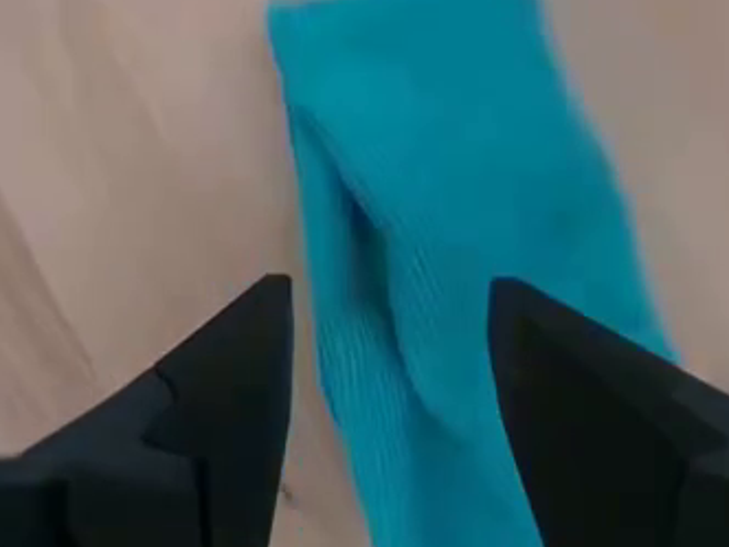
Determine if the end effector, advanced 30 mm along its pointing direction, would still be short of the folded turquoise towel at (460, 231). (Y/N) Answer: Y
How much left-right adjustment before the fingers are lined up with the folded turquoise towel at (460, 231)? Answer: The lateral offset of the folded turquoise towel at (460, 231) from the gripper fingertips is 18 mm right.
